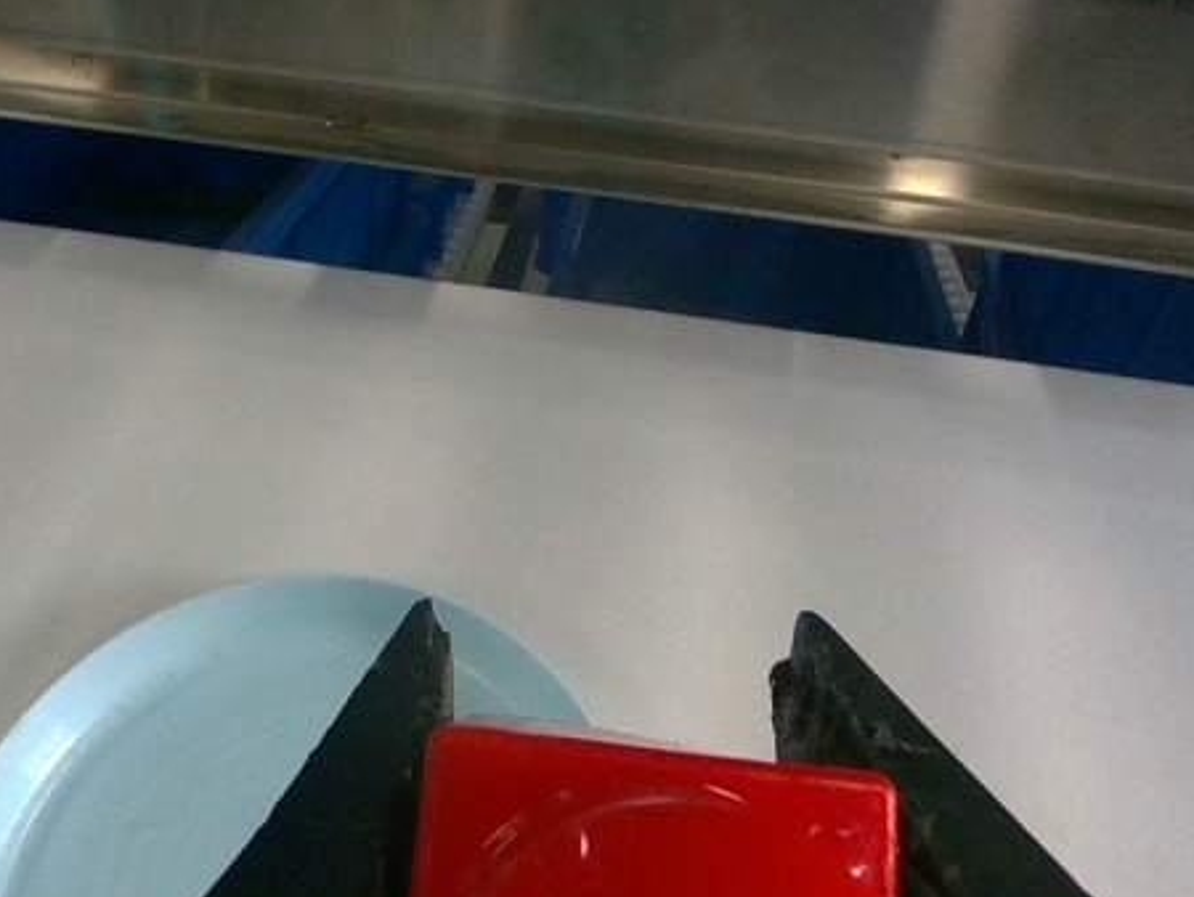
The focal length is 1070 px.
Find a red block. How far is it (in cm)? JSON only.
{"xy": [656, 882], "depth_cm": 6.4}
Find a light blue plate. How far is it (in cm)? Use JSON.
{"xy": [96, 800], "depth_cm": 29.9}
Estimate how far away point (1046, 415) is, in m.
0.44
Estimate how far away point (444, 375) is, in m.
0.44
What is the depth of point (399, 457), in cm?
40.4
